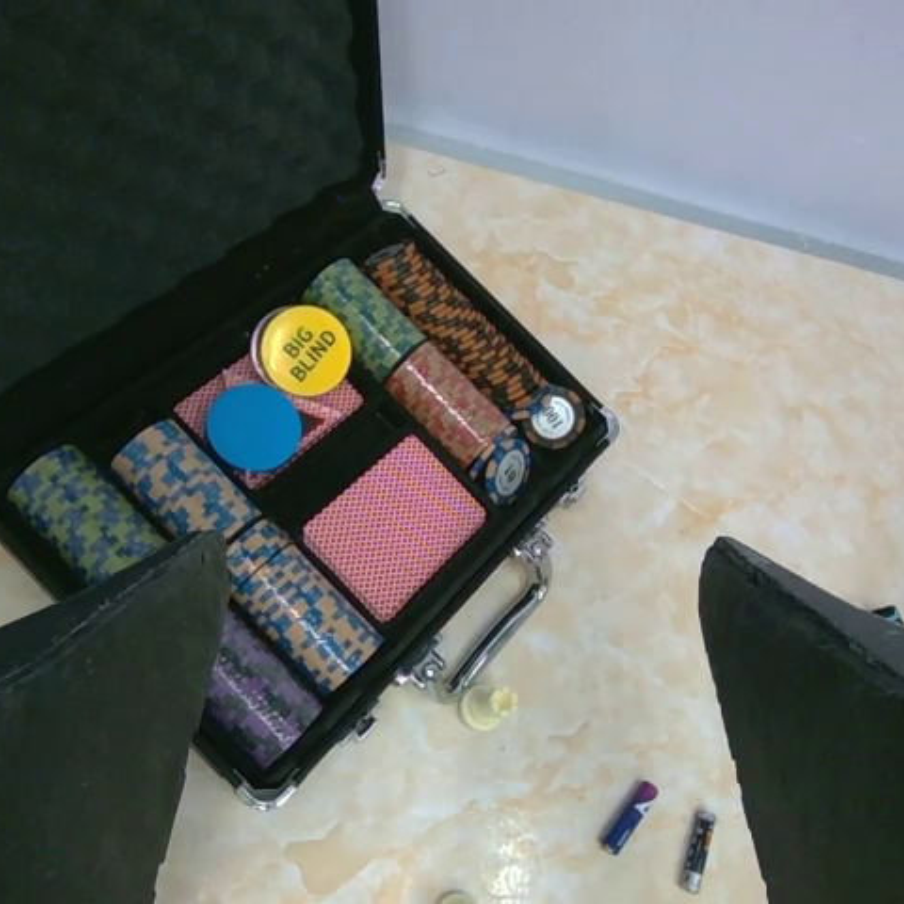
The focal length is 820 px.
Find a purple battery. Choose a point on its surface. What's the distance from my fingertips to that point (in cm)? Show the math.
Where the fingertips would meet: at (455, 558), depth ≈ 14.9 cm
Purple battery: at (645, 795), depth ≈ 44.9 cm
Forward = object depth − fingertip depth = 44.9 − 14.9 = 30.0 cm
Right of the fingertips ≈ 10.5 cm
Down from the fingertips ≈ 17.1 cm
Distance = √(forward² + right² + down²) = √(30.0² + 10.5² + 17.1²) = 36.1 cm
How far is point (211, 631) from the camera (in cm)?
14.2
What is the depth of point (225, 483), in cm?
40.1
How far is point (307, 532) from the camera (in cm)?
42.5
